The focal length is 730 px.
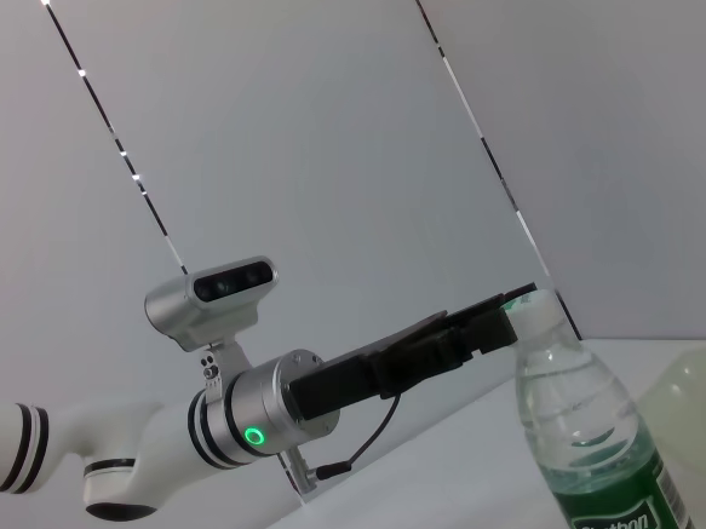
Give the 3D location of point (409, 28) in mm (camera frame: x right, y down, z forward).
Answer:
(70, -292, 910)

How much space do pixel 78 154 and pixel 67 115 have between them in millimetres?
43

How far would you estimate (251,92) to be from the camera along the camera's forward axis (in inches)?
33.73

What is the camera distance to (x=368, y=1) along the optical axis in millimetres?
899

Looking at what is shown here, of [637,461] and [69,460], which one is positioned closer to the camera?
[637,461]

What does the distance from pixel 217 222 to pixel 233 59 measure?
0.189 meters

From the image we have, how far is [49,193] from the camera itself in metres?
0.796

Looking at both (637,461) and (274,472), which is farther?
(274,472)

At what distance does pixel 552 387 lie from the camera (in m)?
0.371

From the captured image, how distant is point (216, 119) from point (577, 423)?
60.2 cm

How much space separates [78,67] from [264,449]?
54.5 centimetres

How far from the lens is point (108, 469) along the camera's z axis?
1.581 ft

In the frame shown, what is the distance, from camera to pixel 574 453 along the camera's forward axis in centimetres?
36.6

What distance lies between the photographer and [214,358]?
1.581 feet

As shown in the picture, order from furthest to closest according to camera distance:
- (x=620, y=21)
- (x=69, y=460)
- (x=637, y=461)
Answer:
1. (x=69, y=460)
2. (x=620, y=21)
3. (x=637, y=461)

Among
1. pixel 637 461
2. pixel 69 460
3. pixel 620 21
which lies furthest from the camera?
pixel 69 460

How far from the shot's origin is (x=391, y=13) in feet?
2.970

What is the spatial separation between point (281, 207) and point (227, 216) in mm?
64

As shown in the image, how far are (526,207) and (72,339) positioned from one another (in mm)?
549

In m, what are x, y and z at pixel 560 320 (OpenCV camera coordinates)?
(0.106, 0.029, 0.374)

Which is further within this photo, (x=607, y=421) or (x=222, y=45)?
(x=222, y=45)

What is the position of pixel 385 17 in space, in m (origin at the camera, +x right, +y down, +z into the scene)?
(0.040, -0.303, 0.903)

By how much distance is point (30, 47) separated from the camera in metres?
0.800
